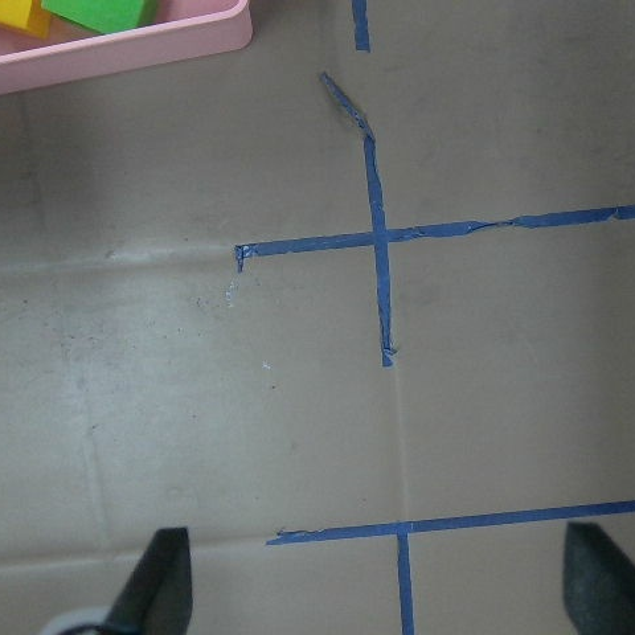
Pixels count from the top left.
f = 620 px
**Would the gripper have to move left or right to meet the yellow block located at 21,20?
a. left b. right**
a

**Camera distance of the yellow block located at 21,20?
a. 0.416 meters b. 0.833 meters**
a

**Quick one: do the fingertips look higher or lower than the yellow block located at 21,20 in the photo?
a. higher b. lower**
b

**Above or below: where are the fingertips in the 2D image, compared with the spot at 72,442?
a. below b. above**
a

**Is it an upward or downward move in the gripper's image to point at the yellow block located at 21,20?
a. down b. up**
b

